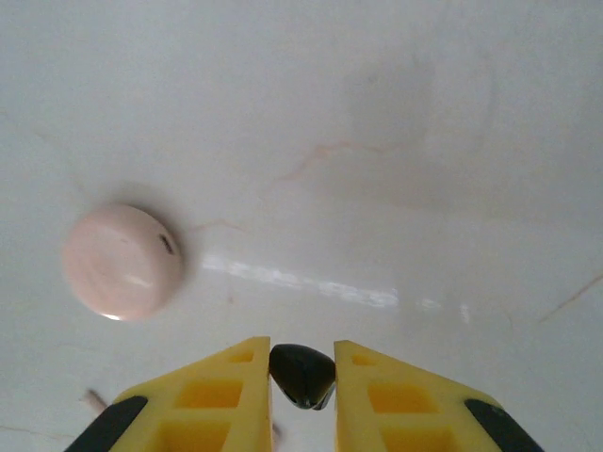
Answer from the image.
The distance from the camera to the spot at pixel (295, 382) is 0.083 metres.
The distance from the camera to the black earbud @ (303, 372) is 0.083 metres.
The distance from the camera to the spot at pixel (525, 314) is 0.137 metres.
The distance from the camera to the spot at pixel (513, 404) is 0.150 metres.
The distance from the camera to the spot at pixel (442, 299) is 0.141 metres.
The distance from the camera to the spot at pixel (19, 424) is 0.222 metres.
